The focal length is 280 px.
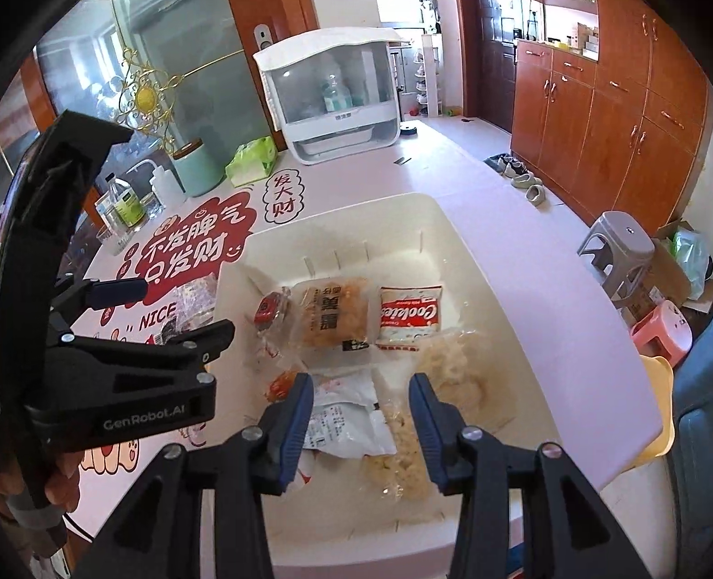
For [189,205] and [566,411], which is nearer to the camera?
[566,411]

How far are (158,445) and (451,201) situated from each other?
0.55m

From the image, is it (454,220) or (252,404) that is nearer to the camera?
(252,404)

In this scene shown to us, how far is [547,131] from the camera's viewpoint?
1.31 metres

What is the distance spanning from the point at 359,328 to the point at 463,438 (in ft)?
0.60

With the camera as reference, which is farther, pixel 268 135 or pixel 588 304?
pixel 268 135

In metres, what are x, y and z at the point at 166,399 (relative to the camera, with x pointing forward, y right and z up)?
(0.082, -0.073, -0.040)

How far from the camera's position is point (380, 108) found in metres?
0.49

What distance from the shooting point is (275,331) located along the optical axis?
0.877 ft

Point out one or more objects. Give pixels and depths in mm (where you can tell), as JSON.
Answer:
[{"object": "small red snack", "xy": [268, 308], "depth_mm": 277}, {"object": "white printed sachet", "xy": [346, 415], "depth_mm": 196}, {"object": "clear door", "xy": [334, 96]}, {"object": "small orange packet", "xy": [282, 386]}]

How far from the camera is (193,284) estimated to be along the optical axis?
0.35m

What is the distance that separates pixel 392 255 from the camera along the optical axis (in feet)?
1.15

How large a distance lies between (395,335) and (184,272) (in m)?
0.39

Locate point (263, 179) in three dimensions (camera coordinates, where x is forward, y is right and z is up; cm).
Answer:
(58.4, -21.5, 25.5)

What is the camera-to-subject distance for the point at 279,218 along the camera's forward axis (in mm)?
465

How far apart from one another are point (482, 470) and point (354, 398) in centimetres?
16.9

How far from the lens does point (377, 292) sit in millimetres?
291

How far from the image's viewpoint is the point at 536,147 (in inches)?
58.53
